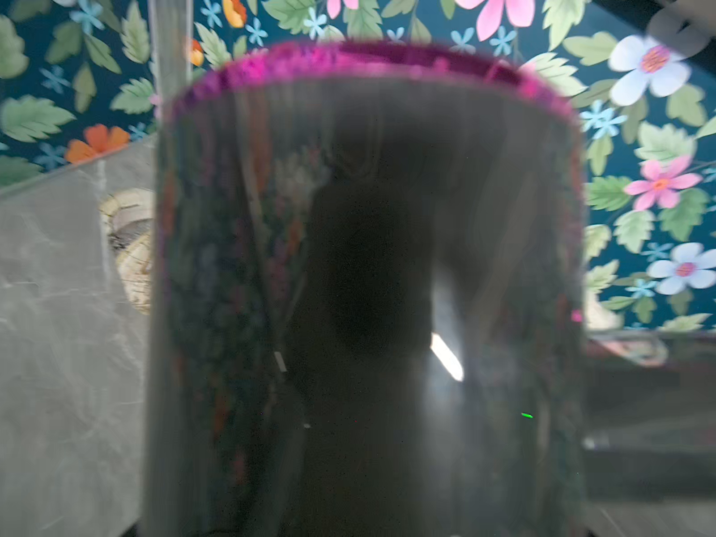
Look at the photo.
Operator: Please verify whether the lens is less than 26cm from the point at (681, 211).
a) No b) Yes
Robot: a
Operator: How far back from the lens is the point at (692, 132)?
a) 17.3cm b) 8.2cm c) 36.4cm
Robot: c
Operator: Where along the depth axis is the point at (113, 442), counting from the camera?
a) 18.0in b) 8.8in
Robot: b
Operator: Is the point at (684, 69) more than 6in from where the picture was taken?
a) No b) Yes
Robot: b
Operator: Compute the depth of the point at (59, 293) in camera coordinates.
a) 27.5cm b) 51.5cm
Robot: a
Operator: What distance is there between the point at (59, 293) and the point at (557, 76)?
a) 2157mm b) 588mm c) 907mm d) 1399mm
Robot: b
